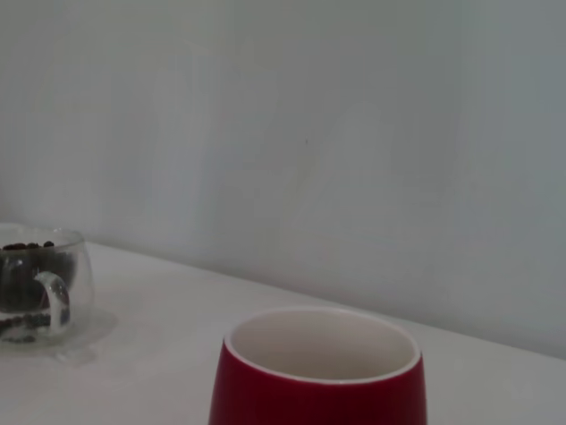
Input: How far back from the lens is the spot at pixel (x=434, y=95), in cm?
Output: Close to 46 centimetres.
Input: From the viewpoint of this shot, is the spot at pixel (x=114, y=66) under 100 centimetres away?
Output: yes
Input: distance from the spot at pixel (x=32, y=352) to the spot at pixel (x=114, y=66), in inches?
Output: That's roughly 15 inches.
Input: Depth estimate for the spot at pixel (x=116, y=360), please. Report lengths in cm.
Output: Maybe 40 centimetres.
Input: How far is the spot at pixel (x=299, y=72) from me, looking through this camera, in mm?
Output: I'd say 519 millimetres.
